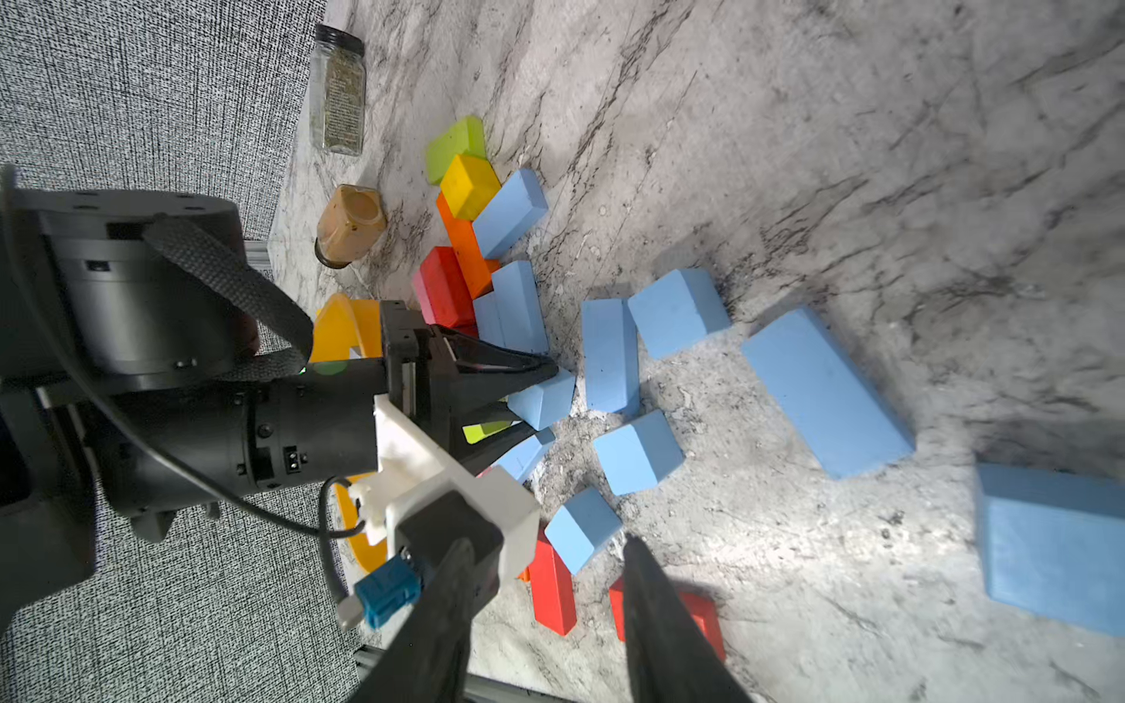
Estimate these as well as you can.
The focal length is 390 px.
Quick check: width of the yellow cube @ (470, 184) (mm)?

37 millimeters

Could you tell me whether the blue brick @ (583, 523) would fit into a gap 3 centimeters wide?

no

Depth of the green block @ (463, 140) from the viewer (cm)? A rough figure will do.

30 centimeters

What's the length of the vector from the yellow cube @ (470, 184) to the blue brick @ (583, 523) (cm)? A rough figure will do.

22 centimeters

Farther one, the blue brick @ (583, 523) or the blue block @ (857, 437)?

the blue brick

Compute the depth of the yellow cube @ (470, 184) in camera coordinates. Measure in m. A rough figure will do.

0.27 meters

